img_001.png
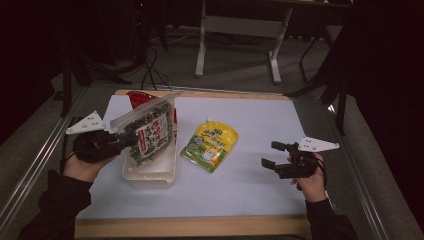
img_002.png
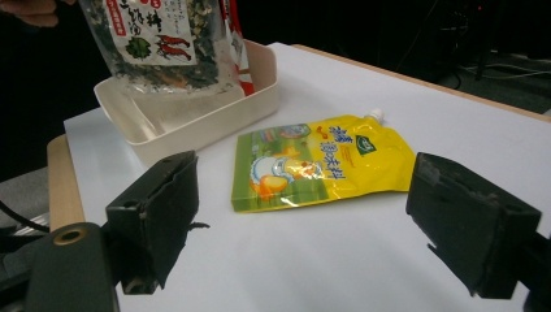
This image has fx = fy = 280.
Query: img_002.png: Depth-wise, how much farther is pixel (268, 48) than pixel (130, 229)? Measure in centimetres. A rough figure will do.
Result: 35 cm
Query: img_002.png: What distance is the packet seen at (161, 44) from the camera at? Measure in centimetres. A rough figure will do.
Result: 34 cm
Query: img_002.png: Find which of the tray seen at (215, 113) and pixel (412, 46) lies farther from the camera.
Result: pixel (412, 46)
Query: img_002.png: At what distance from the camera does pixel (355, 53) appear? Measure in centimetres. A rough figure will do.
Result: 164 cm
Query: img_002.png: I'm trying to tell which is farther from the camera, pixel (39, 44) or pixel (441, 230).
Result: pixel (39, 44)
